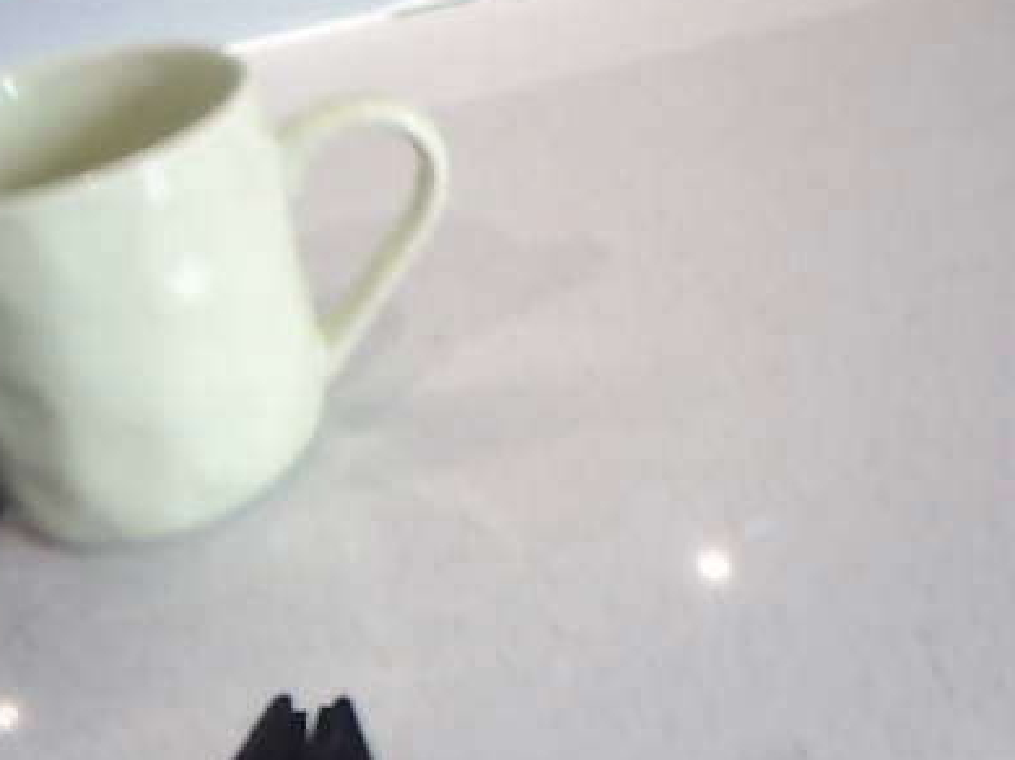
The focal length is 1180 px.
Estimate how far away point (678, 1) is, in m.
0.523
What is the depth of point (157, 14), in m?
0.566
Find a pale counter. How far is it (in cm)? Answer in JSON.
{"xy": [829, 322], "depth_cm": 29.3}
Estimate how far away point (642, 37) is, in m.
0.492
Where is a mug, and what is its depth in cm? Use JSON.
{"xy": [115, 281], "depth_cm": 22.7}
